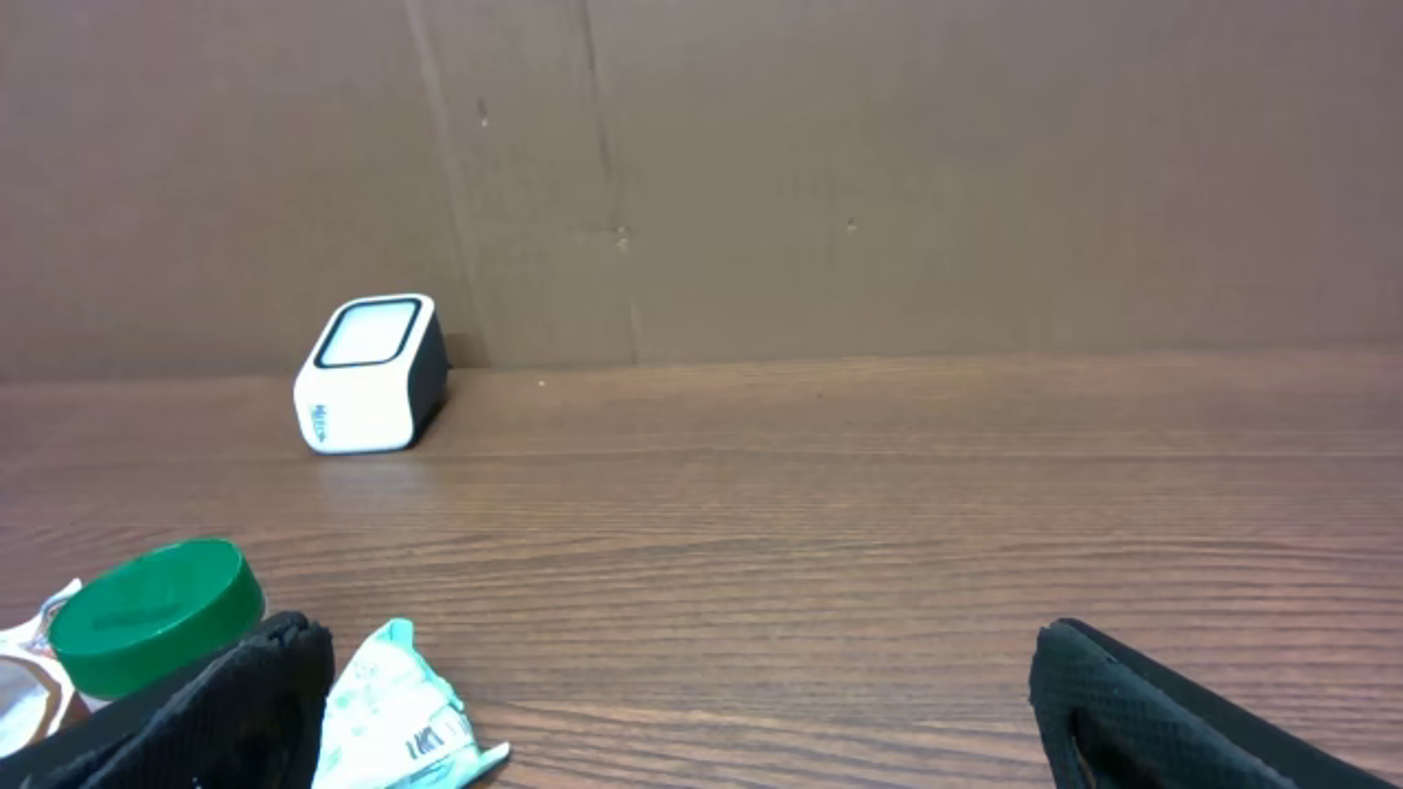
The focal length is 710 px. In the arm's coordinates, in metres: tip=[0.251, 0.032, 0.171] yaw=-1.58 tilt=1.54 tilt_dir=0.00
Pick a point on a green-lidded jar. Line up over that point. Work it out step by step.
Green-lidded jar: pixel (172, 603)
Spot straight below the gripper: below the image
Error right in the image ≈ -0.215 m
Error up in the image ≈ 0.136 m
Image right, in the arm's axes = (cos(yaw), sin(yaw)) = (cos(-1.58), sin(-1.58)) = (-0.009, -1.000)
Image up, in the arm's axes = (-sin(yaw), cos(yaw)) = (1.000, -0.009)
Move = error right · image right + error up · image up = -0.215 · (-0.009, -1.000) + 0.136 · (1.000, -0.009) = (0.138, 0.214) m
Target = tip + move = (0.251, 0.032) + (0.138, 0.214) = (0.389, 0.246) m
Length of the move = √(0.138² + 0.214²) = 0.255 m
Lined up already (within 0.02 m)? 0.255 ≥ 0.02, so no
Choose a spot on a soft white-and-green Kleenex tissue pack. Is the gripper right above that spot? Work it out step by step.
Soft white-and-green Kleenex tissue pack: pixel (397, 730)
Spot straight below the gripper: below the image
Error right in the image ≈ -0.133 m
Error up in the image ≈ 0.117 m
Image right, in the arm's axes = (cos(yaw), sin(yaw)) = (cos(-1.58), sin(-1.58)) = (-0.009, -1.000)
Image up, in the arm's axes = (-sin(yaw), cos(yaw)) = (1.000, -0.009)
Move = error right · image right + error up · image up = -0.133 · (-0.009, -1.000) + 0.117 · (1.000, -0.009) = (0.118, 0.132) m
Target = tip + move = (0.251, 0.032) + (0.118, 0.132) = (0.369, 0.164) m
Length of the move = √(0.118² + 0.132²) = 0.177 m
Lined up (within 0.02 m)? 0.177 ≥ 0.02, so no
